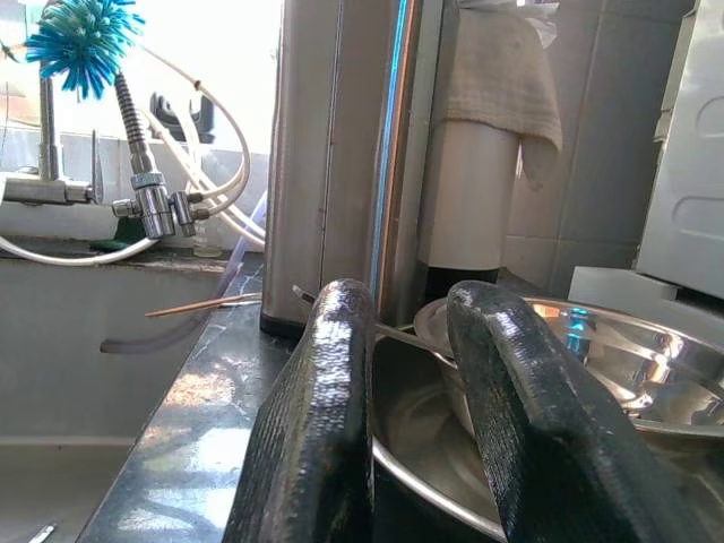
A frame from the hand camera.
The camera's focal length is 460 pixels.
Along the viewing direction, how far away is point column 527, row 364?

2.6 inches

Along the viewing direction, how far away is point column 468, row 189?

17.1 inches

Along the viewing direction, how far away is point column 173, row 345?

20.3 inches

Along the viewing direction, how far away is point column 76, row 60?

13.1 inches

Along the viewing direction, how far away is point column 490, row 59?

16.2 inches

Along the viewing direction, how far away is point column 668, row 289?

16.8 inches

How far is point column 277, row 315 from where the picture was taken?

12.5 inches

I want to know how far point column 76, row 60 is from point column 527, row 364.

15.6 inches

